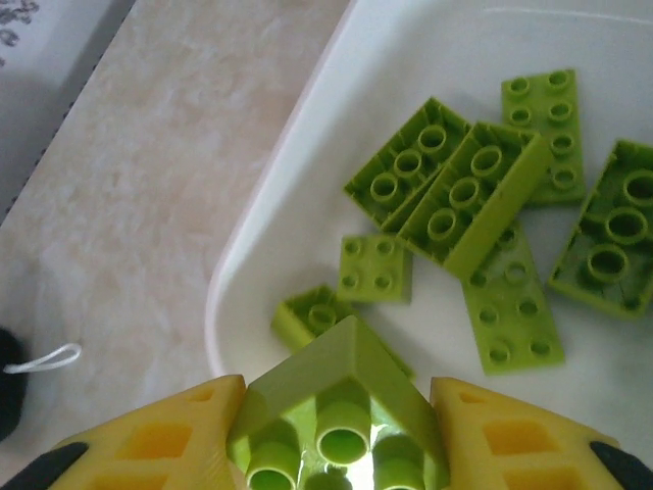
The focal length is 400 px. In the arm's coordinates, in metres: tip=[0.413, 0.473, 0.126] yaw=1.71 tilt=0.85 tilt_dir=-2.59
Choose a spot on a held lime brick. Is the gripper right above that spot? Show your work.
Held lime brick: pixel (337, 403)
Where the gripper would land: (329, 401)
Gap right in the image ≈ 0.012 m
Gap up in the image ≈ 0.000 m
Image right, in the arm's axes = (cos(yaw), sin(yaw)) = (cos(1.71), sin(1.71)) = (-0.139, 0.990)
Image up, in the arm's axes = (-sin(yaw), cos(yaw)) = (-0.990, -0.139)
Move = gap right × image right + gap up × image up = 0.012 × (-0.139, 0.990) + 0.000 × (-0.990, -0.139) = (-0.002, 0.012) m
New position = tip + move = (0.413, 0.473) + (-0.002, 0.012) = (0.411, 0.485) m
Distance to move = √((-0.002)² + 0.012²) = 0.012 m
Lined up (within 0.02 m)? 0.012 < 0.02, so yes
